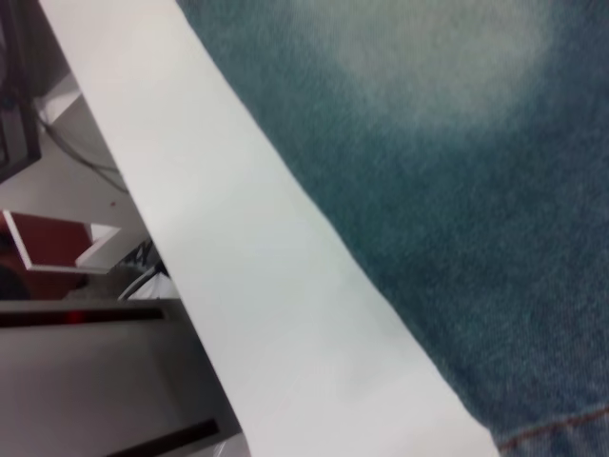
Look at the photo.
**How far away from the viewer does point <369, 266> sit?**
Around 8.8 inches

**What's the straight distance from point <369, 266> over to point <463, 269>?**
Around 1.4 inches

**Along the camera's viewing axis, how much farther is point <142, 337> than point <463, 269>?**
Around 15.5 inches

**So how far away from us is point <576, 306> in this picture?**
Around 7.5 inches

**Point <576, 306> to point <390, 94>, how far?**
Around 4.0 inches

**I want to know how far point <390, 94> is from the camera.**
Around 8.9 inches

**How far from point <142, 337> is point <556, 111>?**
Around 19.7 inches

